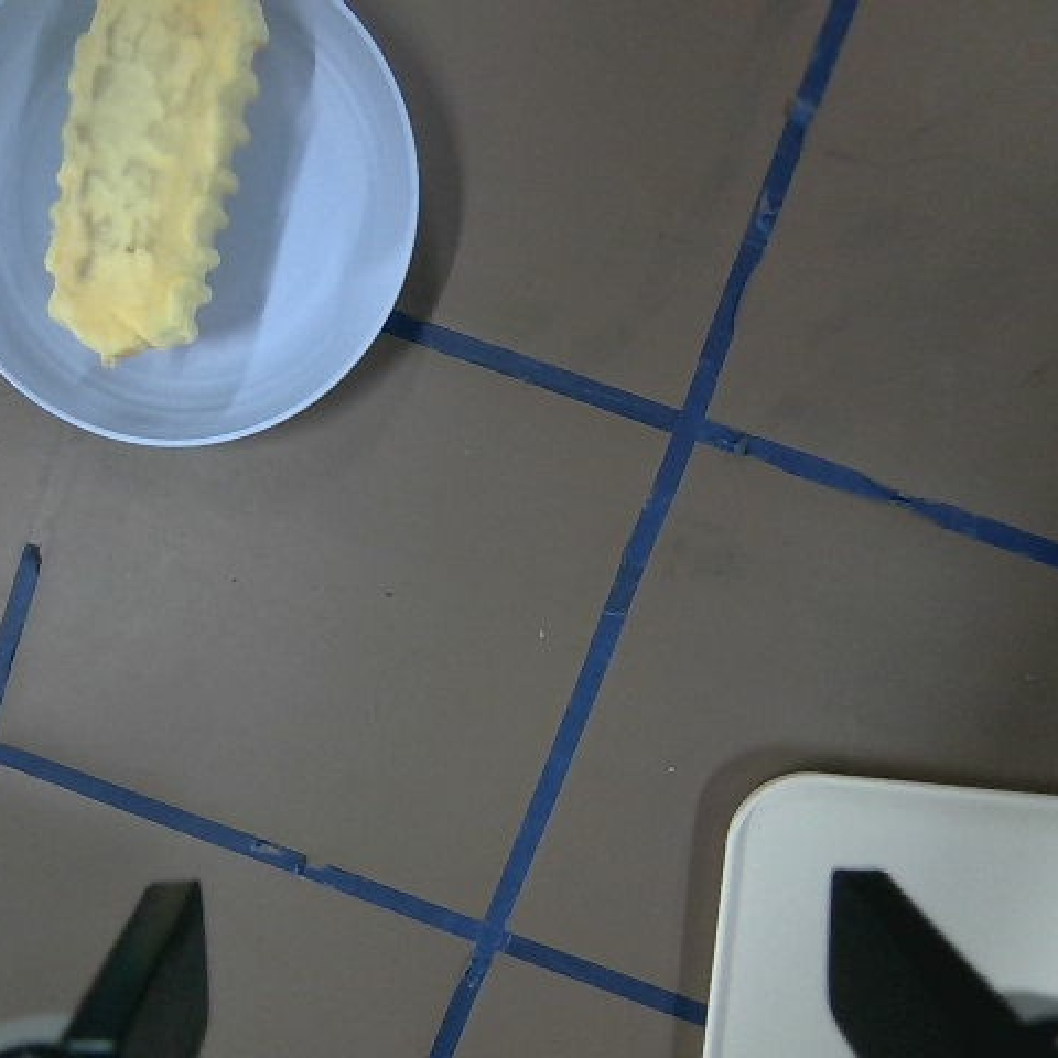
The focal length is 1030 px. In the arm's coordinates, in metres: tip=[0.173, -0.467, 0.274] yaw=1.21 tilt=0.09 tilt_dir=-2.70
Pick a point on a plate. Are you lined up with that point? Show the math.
Plate: pixel (318, 219)
Spot straight below the gripper: (509, 633)
Offset right in the picture ≈ -0.075 m
Offset up in the picture ≈ 0.174 m
Picture right, in the arm's axes = (cos(yaw), sin(yaw)) = (cos(1.21), sin(1.21)) = (0.353, 0.936)
Picture up, in the arm's axes = (-sin(yaw), cos(yaw)) = (-0.936, 0.353)
Move = offset right · picture right + offset up · picture up = -0.075 · (0.353, 0.936) + 0.174 · (-0.936, 0.353) = (-0.189, -0.009) m
Goal = tip + move = (0.173, -0.467) + (-0.189, -0.009) = (-0.016, -0.476) m
Distance to move = √((-0.189)² + (-0.009)²) = 0.189 m
Lined up (within 0.02 m)? 0.189 ≥ 0.02, so no
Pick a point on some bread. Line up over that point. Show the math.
Bread: pixel (155, 164)
Spot straight below the gripper: (509, 633)
Offset right in the picture ≈ -0.127 m
Offset up in the picture ≈ 0.185 m
Picture right, in the arm's axes = (cos(yaw), sin(yaw)) = (cos(1.21), sin(1.21)) = (0.353, 0.936)
Picture up, in the arm's axes = (-sin(yaw), cos(yaw)) = (-0.936, 0.353)
Move = offset right · picture right + offset up · picture up = -0.127 · (0.353, 0.936) + 0.185 · (-0.936, 0.353) = (-0.218, -0.054) m
Goal = tip + move = (0.173, -0.467) + (-0.218, -0.054) = (-0.045, -0.521) m
Distance to move = √((-0.218)² + (-0.054)²) = 0.225 m
Lined up to begin with (within 0.02 m)? 0.225 ≥ 0.02, so no
